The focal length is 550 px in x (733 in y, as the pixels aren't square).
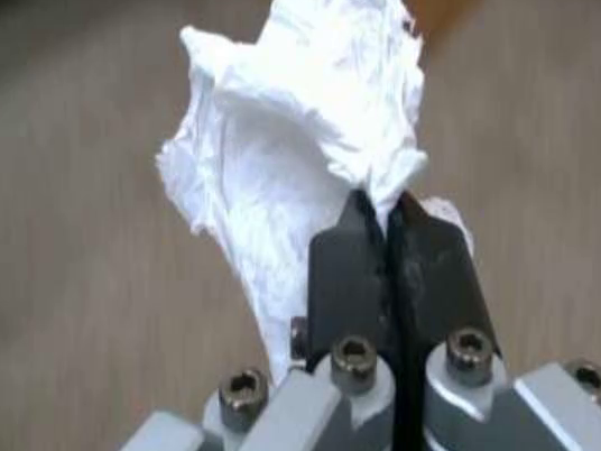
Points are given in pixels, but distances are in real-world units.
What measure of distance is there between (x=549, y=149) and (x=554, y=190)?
0.064m

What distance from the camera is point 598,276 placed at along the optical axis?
0.572 meters

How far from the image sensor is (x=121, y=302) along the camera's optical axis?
22.25 inches

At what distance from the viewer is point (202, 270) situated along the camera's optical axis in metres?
0.587

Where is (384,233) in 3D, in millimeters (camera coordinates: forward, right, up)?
(126, 20, -2)

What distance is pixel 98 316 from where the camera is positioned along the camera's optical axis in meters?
0.555

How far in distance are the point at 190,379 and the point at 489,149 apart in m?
0.433

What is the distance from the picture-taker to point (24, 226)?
0.630m

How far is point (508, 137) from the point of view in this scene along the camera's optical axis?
71.2 cm

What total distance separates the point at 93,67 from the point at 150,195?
255 millimetres

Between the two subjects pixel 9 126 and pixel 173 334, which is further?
pixel 9 126

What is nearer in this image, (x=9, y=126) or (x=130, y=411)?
(x=130, y=411)

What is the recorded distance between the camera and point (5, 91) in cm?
78.6

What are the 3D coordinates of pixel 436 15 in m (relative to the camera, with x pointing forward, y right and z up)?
(0.816, 0.207, 0.239)

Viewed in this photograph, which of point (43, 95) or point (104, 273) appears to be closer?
point (104, 273)

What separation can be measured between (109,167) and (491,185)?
18.57 inches

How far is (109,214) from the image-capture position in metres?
0.638

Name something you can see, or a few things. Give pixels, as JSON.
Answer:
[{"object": "crumpled tissue", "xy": [302, 117]}]
